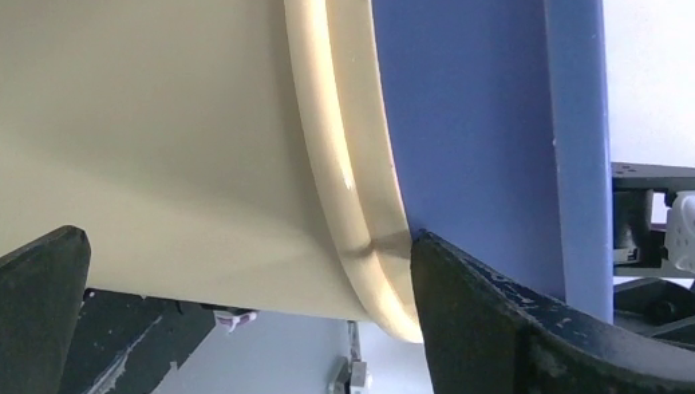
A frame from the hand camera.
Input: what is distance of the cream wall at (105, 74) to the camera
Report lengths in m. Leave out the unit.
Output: 0.159
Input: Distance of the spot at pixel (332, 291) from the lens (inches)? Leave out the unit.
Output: 6.9
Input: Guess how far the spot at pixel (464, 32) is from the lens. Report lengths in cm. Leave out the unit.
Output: 12.7
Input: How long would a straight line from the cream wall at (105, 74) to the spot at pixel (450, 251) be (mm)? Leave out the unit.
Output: 108
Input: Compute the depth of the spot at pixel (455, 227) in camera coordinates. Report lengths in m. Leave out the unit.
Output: 0.146
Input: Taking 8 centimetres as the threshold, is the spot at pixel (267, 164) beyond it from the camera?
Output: Yep
